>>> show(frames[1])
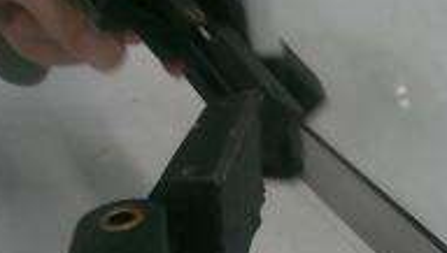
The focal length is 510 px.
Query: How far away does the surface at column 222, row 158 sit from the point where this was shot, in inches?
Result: I'd estimate 3.1 in.
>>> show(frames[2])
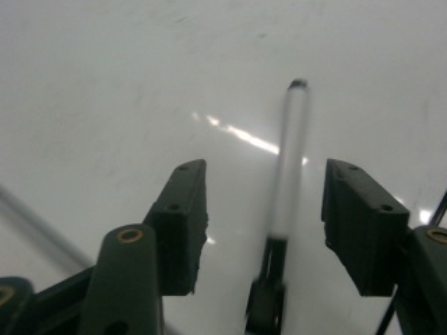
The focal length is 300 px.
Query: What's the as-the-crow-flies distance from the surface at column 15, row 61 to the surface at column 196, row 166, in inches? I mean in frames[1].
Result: Roughly 7.2 in.
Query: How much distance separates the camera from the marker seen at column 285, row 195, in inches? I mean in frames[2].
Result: Depth: 5.8 in.
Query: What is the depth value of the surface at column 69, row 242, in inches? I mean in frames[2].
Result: It's about 7.4 in away.
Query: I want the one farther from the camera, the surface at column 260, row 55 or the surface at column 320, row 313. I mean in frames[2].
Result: My answer is the surface at column 260, row 55.
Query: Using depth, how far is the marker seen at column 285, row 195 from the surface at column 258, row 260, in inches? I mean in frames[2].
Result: They're about 1.3 in apart.
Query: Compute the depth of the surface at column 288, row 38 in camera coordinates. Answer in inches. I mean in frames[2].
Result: Maybe 6.3 in.
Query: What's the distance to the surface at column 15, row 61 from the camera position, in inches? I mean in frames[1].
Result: Approximately 9.4 in.
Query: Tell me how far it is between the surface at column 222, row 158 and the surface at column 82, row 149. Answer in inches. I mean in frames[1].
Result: It comes to 10.5 in.
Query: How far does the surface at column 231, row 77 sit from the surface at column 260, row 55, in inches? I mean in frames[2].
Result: About 0.8 in apart.
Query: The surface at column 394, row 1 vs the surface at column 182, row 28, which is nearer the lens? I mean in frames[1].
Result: The surface at column 182, row 28 is nearer.
